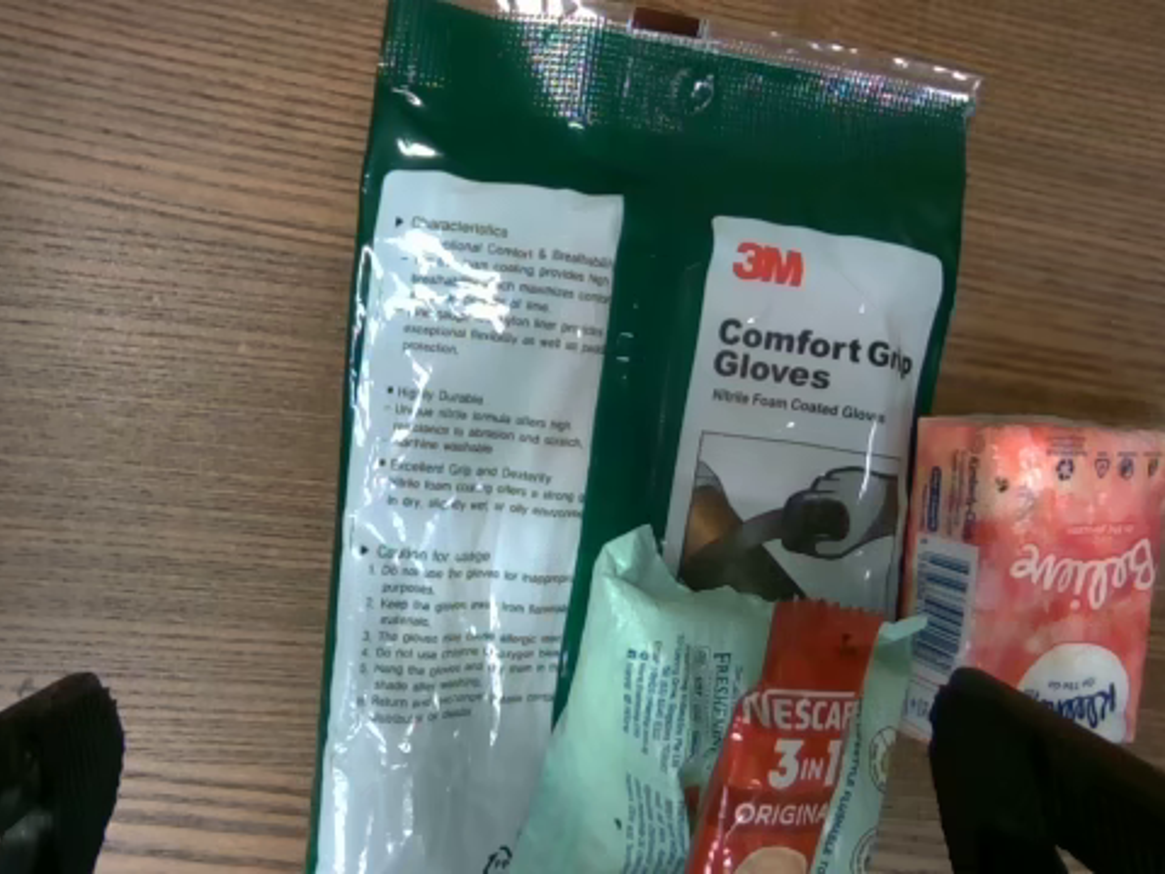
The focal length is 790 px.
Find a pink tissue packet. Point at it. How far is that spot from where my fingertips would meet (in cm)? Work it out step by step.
Where the fingertips would meet: pixel (523, 718), depth ≈ 9.5 cm
Pink tissue packet: pixel (1040, 489), depth ≈ 16.4 cm
Ahead = object depth - fingertip depth = 16.4 - 9.5 = 6.9 cm
Right of the fingertips ≈ 10.8 cm
Down from the fingertips ≈ -2.3 cm
Distance = √(ahead² + right² + down²) = √(6.9² + 10.8² + (-2.3)²) = 13.0 cm
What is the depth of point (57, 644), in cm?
17.0
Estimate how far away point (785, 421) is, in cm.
17.4
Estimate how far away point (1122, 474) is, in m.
0.168
